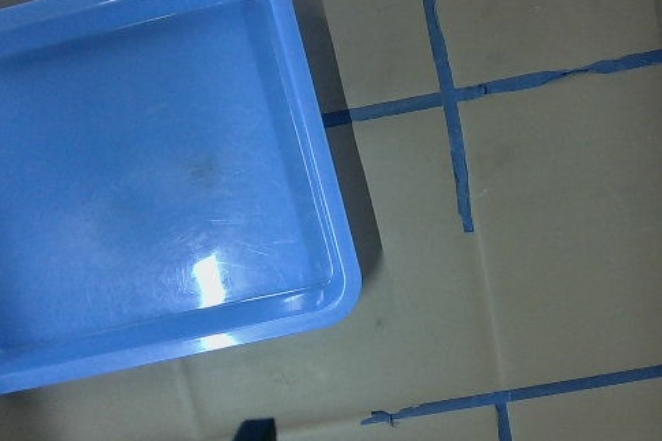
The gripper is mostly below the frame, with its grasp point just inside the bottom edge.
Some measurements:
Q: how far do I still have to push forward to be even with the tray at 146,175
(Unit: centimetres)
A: approx. 31.6 centimetres
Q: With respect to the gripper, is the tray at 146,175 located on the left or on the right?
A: left
